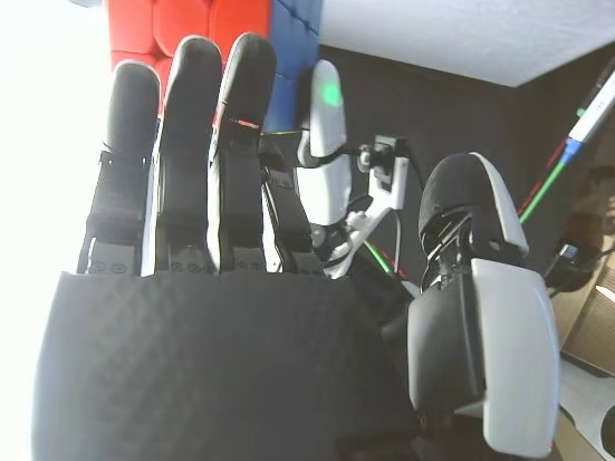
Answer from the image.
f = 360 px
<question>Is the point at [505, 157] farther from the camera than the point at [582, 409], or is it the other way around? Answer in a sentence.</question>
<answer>Of the point at [505, 157] and the point at [582, 409], the one sitting further away is the point at [505, 157].</answer>
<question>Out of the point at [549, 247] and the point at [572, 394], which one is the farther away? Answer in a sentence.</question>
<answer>Depth comparison of the point at [549, 247] and the point at [572, 394]: the farther is the point at [549, 247].</answer>
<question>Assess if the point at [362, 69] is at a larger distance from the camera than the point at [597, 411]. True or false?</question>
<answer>true</answer>
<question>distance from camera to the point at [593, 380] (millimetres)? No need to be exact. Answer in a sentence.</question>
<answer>The camera sees the point at [593, 380] at a depth of 455 mm.</answer>
